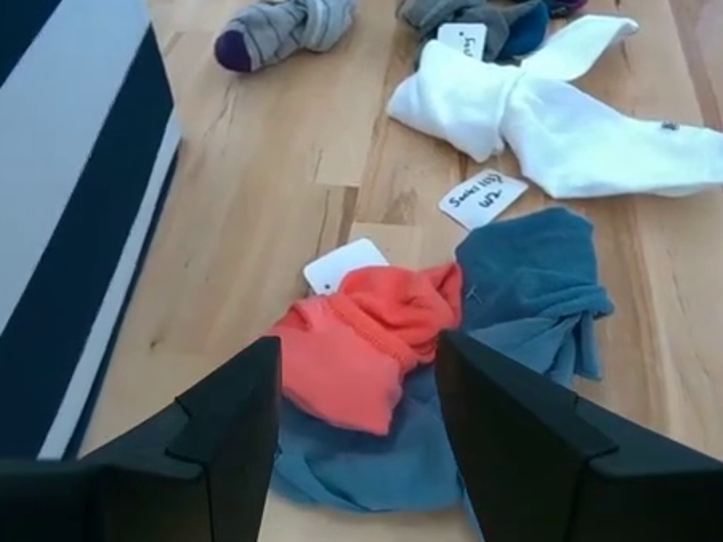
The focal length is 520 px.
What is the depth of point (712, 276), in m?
0.281
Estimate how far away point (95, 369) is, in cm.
29.1
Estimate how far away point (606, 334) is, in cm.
27.2
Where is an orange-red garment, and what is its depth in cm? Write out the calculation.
Pixel: (356, 334)
Endpoints: (317, 297), (419, 363)
Apparent size = √((419 − 317)² + (363 − 297)²) = 121 px
True size ≈ 5.9 cm
Distance from the camera = focal length × true size / apparent size = 520 × 5.9 / 121 = 25.4 cm
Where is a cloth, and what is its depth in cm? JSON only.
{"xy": [289, 24], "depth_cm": 42.8}
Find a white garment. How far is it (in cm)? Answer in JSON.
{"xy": [595, 153], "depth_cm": 32.4}
